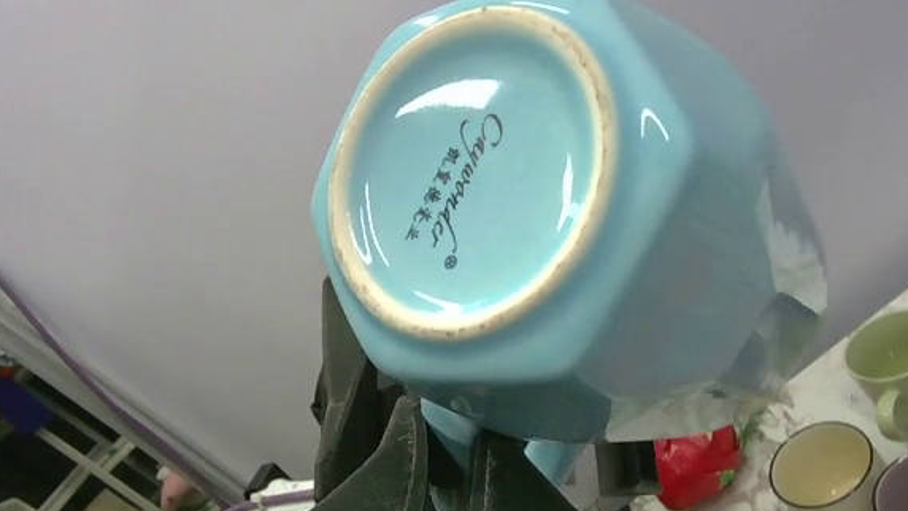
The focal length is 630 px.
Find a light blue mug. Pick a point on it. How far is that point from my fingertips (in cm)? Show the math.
Where the fingertips would meet: pixel (462, 416), depth: about 14.9 cm
Light blue mug: pixel (570, 242), depth: about 7.9 cm
Ahead = object depth - fingertip depth = 7.9 - 14.9 = -7.0 cm
Right of the fingertips: about 1.6 cm
Down from the fingertips: about -3.1 cm
Total distance = sqrt(ahead^2 + right^2 + down^2) = sqrt((-7.0)^2 + 1.6^2 + (-3.1)^2) = 7.8 cm
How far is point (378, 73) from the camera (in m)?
0.098
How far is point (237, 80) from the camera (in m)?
0.608
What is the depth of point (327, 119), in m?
0.629
